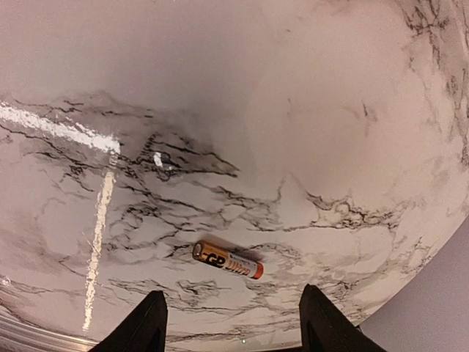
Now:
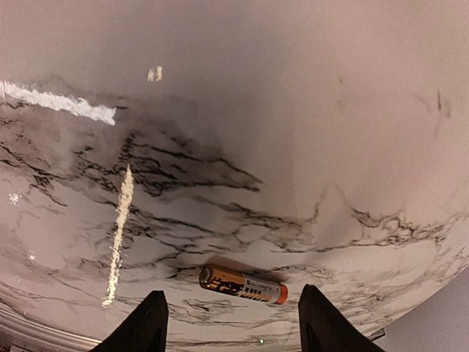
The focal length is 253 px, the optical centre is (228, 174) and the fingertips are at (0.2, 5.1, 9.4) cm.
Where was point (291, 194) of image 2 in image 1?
[259, 180]
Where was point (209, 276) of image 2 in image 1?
[200, 250]
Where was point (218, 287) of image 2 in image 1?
[208, 258]
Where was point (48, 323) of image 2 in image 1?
[43, 325]
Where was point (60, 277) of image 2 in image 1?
[70, 264]
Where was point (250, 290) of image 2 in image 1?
[233, 263]
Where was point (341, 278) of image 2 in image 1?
[307, 259]
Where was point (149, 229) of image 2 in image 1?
[156, 210]
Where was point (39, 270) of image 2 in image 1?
[51, 258]
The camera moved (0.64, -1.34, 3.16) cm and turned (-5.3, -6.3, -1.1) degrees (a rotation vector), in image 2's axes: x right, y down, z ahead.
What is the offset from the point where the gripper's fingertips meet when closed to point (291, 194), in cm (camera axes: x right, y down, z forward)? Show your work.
Same point in image 1: (259, 180)
Lens distortion: small
With the camera's turn undone = (259, 180) rotated by (5.3, 6.3, 1.1) degrees = (288, 157)
Parallax in y = 157 - 194 = -37 px
Pixels from centre = 157 - 174 = -17 px
Depth = (focal length · move down - pixels from centre · move ahead) / parallax = (253 · (-1.34) - (-17) · 3.16) / (-37) = (-339.02 - (-53.72)) / (-37) = -285.3 / (-37) = 7.7 cm
Right of the camera = (x - centre x) · depth / focal length = (291 - 228) · 7.7 / 253 = 1.9 cm
Down from the camera = (y - centre y) · depth / focal length = (194 - 174) · 7.7 / 253 = 0.6 cm
Offset = (right, down, depth) - fingertips = (1.9, 0.6, 7.7) - (0.2, 5.1, 9.4) = (1.7, -4.5, -1.7) cm
Would closing now pinch that exact spot? no
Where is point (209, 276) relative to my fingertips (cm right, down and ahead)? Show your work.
Same point in image 1: (200, 250)
Lens distortion: small
With the camera's turn undone = (200, 250) rotated by (5.3, 6.3, 1.1) degrees = (227, 224)
Parallax in y = 224 - 276 = -52 px
Pixels from centre = 224 - 174 = 50 px
Depth = (focal length · move down - pixels from centre · move ahead) / parallax = (253 · (-1.34) - 50 · 3.16) / (-52) = (-339.02 - 158) / (-52) = -497.02 / (-52) = 9.6 cm
Right of the camera ≈ -0.8 cm
Down from the camera ≈ 4.1 cm
Offset = (right, down, depth) - fingertips = (-0.8, 4.1, 9.6) - (0.2, 5.1, 9.4) = (-1.0, -1.0, 0.2) cm
Would closing now pinch that exact spot? maybe
